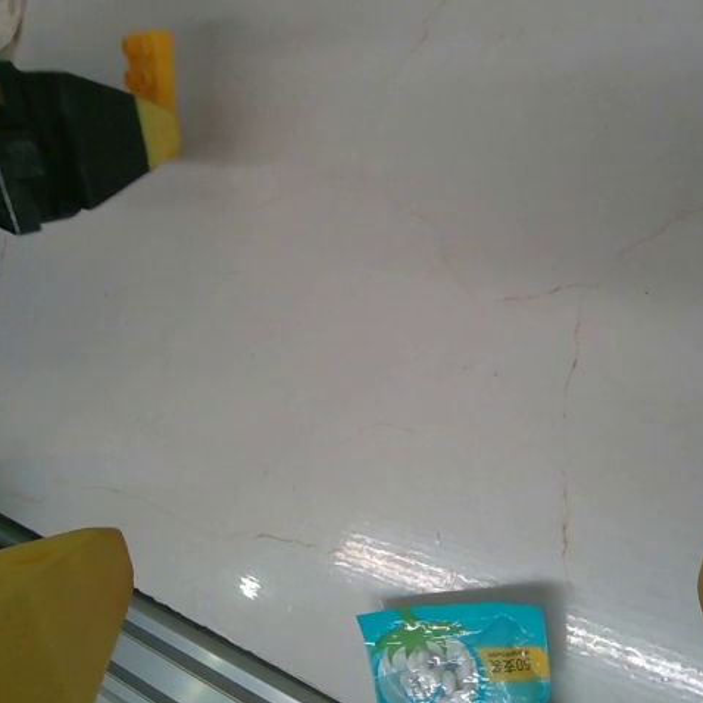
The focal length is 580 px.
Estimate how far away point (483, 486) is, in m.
0.269
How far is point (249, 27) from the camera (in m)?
0.360
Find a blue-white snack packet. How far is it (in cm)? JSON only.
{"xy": [455, 662], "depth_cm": 25.3}
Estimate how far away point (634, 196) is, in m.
0.249
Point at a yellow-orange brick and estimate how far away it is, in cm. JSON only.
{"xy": [146, 58], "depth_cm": 30.6}
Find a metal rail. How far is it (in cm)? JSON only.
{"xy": [190, 655], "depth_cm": 34.5}
